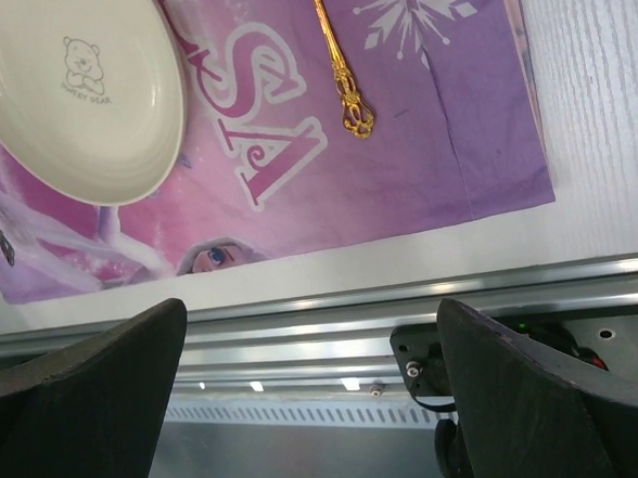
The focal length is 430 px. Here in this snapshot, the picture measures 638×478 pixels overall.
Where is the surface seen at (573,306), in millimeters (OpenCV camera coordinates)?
(174, 46, 286)

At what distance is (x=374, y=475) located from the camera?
44.7 centimetres

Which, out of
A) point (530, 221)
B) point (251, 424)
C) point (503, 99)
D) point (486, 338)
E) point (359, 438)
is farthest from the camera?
point (251, 424)

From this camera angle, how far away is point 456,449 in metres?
0.222

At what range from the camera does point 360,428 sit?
0.417 metres

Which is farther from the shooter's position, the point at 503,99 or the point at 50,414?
the point at 503,99

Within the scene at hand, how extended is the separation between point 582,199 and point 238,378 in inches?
13.90

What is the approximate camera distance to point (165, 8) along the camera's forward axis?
0.892ft

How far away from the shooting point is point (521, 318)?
0.981ft

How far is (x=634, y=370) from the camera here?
287mm

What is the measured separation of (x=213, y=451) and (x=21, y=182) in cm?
37.9

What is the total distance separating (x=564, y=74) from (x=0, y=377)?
267mm

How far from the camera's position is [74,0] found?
0.948 feet

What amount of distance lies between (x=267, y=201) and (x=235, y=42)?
110 mm

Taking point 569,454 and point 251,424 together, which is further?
point 251,424

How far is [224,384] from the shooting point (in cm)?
45.6

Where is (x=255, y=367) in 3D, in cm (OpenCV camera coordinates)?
(-6.4, 13.0, 42.7)

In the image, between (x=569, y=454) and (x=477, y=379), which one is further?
(x=477, y=379)

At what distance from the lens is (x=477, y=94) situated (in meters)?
0.242

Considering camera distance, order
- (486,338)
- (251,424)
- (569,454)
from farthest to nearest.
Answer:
1. (251,424)
2. (486,338)
3. (569,454)

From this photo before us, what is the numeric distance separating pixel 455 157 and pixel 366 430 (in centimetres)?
28.8

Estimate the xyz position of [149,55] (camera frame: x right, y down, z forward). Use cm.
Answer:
(-11.6, -12.6, 29.1)
